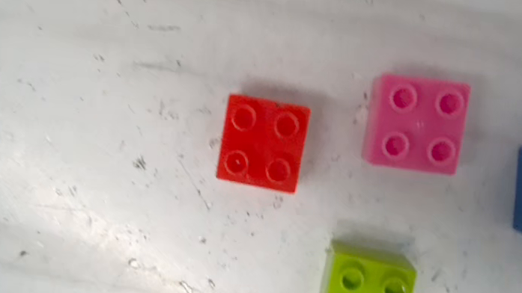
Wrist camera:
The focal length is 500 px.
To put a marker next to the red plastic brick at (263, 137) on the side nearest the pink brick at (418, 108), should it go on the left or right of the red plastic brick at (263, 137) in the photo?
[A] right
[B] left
[A] right

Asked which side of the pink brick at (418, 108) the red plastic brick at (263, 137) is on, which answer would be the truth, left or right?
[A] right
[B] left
[B] left

